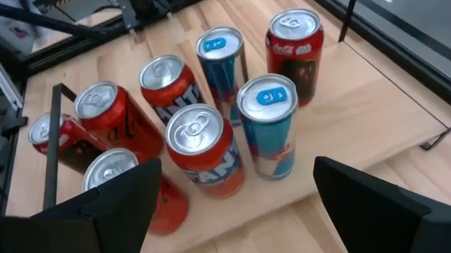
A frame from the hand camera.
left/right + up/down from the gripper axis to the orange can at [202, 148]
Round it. left by 2 centimetres; down by 4 centimetres
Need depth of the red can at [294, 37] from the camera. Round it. 25 centimetres
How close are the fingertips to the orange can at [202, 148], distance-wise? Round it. 10 centimetres
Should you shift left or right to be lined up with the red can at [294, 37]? right
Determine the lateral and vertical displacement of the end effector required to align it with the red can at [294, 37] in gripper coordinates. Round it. right by 7 centimetres; up by 5 centimetres
